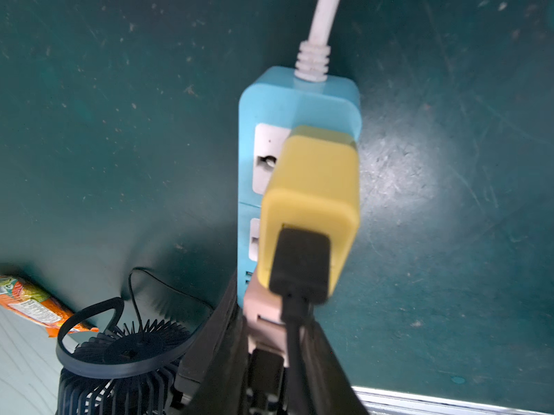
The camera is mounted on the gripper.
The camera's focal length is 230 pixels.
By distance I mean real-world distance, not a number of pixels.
* **the point at [20, 281] → the point at [41, 15] length:** 39.0 centimetres
* **sensor-to-point at [20, 281] distance:** 33.7 centimetres
* **the point at [157, 264] distance from viewpoint:** 24.0 centimetres
* **nearer item, the point at [434, 298] vs the point at [107, 260]:** The point at [434, 298]
* **the point at [41, 15] camera distance:** 12.3 centimetres
* **the point at [350, 279] distance from lens:** 19.0 centimetres
